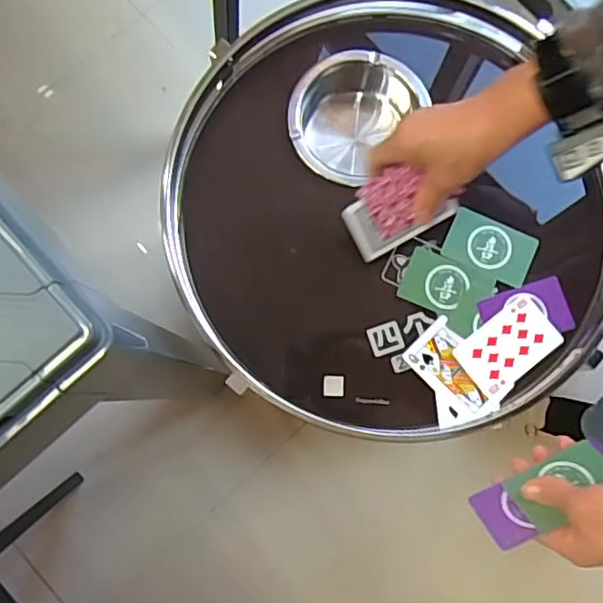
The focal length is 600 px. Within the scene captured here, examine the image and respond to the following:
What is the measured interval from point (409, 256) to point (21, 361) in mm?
392

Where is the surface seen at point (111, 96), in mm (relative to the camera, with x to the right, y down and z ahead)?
(-388, -418, 1216)

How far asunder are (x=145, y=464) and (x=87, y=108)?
2.336 feet

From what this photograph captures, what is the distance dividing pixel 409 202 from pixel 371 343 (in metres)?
0.141

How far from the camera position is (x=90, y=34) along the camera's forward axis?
3.991 ft

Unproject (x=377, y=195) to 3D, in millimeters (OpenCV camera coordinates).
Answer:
(69, -96, 541)

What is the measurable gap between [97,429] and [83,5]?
2.776 feet

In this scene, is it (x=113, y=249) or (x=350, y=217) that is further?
(x=113, y=249)

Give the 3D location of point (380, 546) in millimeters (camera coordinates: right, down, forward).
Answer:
(154, 473, 1153)

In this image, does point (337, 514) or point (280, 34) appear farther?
point (337, 514)

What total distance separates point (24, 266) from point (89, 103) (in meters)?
1.010

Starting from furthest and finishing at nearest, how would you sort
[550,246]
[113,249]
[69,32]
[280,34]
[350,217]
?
1. [69,32]
2. [113,249]
3. [550,246]
4. [280,34]
5. [350,217]

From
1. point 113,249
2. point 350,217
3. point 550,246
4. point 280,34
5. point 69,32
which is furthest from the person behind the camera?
point 69,32

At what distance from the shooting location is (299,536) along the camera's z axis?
1140mm

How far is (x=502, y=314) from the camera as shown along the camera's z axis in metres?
0.586

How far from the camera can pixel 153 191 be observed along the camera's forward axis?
3.888 feet

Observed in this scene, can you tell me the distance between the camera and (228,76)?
63.0cm

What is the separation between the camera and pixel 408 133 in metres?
0.493

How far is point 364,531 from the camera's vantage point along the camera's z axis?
1.154 metres

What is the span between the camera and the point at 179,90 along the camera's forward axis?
4.045 ft

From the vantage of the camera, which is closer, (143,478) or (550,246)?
(550,246)

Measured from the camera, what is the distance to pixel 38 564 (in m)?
1.010

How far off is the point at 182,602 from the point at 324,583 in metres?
0.264
